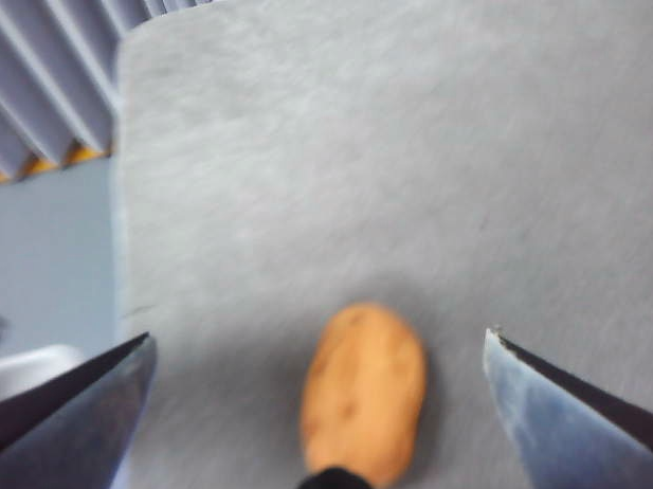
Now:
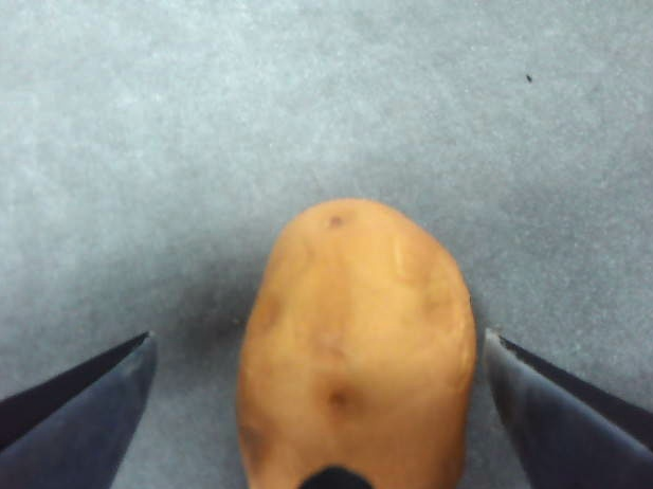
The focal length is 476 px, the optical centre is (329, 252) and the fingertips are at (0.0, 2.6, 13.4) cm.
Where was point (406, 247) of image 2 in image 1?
[388, 336]
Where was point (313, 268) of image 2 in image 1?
[340, 346]
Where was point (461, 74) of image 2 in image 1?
[440, 223]
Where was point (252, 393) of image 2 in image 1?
[307, 407]
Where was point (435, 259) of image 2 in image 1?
[401, 343]
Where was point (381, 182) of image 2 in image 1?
[386, 292]
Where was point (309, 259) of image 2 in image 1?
[339, 341]
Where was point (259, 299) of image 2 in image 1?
[313, 361]
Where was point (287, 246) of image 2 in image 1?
[329, 333]
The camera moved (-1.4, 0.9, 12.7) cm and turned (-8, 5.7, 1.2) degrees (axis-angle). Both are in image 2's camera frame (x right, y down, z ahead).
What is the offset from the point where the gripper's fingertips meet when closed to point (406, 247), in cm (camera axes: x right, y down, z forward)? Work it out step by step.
Same point in image 1: (388, 336)
Lens distortion: small
With the camera's turn undone = (388, 336) rotated by (8, -5.7, -1.2) degrees = (341, 268)
Parallax in x = 341 - 406 = -65 px
Pixels from centre = 341 - 329 = 12 px
Depth = (focal length × move right - pixels from centre × move ahead) / parallax = (476 × (-1.4) - 12 × 12.7) / (-65) = (-666.4 - 152.4) / (-65) = -818.8 / (-65) = 12.6 cm
Right of the camera = (x - centre x) × depth / focal length = (406 - 329) × 12.6 / 476 = 2.0 cm
Down from the camera = (y - centre y) × depth / focal length = (247 - 252) × 12.6 / 476 = -0.1 cm
From the fingertips = (right, down, depth) - fingertips = (2.0, -0.1, 12.6) - (0.0, 2.6, 13.4) = (2.0, -2.7, -0.8) cm
Between the fingers? no
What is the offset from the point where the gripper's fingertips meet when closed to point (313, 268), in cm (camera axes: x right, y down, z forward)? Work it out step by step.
Same point in image 1: (340, 346)
Lens distortion: small, but the parallax is too slight for a reliable depth
Depth by eye ≈ 12.0 cm
Right of the camera = (x - centre x) × depth / focal length = (313 - 329) × 12.0 / 476 = -0.4 cm
Down from the camera = (y - centre y) × depth / focal length = (268 - 252) × 12.0 / 476 = 0.4 cm
From the fingertips = (right, down, depth) - fingertips = (-0.4, 0.4, 12.0) - (0.0, 2.6, 13.4) = (-0.4, -2.2, -1.4) cm
Between the fingers? no
